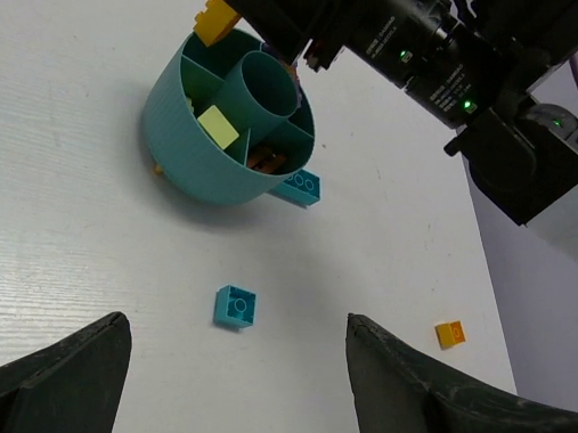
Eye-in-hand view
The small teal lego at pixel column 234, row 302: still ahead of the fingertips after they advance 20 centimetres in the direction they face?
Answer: No.
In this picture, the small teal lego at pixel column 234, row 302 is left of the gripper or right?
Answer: left
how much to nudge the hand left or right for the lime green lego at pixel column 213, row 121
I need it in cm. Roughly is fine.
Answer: left: 3
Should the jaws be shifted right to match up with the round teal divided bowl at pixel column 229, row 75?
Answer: No.
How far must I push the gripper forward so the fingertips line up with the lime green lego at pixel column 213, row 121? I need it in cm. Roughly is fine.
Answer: 24
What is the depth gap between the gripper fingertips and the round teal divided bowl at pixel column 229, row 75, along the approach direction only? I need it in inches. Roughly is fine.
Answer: 11
